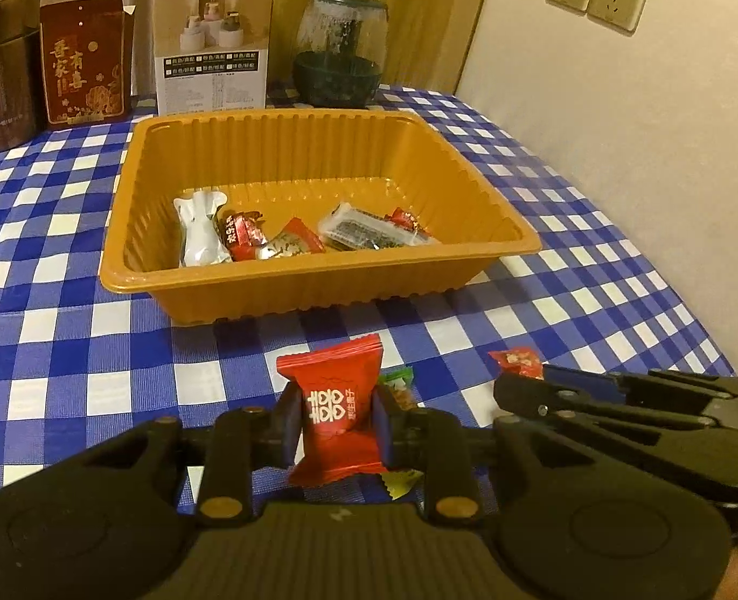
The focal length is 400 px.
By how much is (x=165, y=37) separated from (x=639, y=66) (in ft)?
1.884

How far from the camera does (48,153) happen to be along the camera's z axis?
1.054 feet

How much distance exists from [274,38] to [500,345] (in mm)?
519

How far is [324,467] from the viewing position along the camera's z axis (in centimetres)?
13.9

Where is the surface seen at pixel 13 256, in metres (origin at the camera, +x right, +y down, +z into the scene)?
(-0.278, -0.033, 0.223)

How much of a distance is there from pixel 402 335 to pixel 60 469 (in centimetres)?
22.4

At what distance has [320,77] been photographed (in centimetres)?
46.7

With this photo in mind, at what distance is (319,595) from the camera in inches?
1.66

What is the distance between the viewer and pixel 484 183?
0.304 meters

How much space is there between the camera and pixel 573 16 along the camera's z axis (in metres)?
0.423

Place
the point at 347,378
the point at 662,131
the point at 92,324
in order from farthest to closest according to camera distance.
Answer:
1. the point at 662,131
2. the point at 92,324
3. the point at 347,378

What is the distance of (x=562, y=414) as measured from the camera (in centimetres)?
12.9

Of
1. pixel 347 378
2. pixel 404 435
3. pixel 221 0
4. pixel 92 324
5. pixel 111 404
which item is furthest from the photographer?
pixel 221 0

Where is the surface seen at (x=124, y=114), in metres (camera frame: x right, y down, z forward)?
(-0.299, -0.231, 0.392)

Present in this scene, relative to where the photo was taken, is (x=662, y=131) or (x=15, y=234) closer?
(x=15, y=234)

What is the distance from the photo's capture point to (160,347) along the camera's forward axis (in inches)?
8.54

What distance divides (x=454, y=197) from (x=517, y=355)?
16.5 cm

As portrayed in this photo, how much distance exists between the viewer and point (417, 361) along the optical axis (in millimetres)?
253

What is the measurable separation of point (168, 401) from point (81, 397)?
5.4cm

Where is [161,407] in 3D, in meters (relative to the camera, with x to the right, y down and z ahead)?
(-0.111, 0.059, 0.192)

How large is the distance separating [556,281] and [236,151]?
12.38 inches

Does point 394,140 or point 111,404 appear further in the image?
point 394,140

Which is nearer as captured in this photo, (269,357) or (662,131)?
(269,357)
